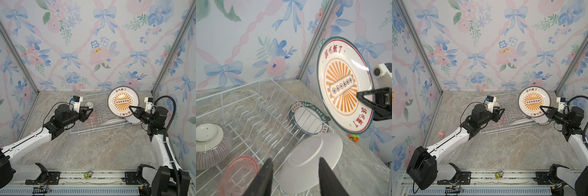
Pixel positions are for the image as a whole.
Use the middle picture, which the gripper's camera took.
- To have my jaws aim straight at the pink tumbler at (239, 173), which way in my camera view: up or down?
- Camera frame says down.
- Estimate the camera's range to the white plate at (311, 161). No need to be exact.
- Maybe 25 cm.
- How far does the hand have to reach forward to get level with the ribbed bowl at (206, 146)? No need to be exact.
- 12 cm or so.
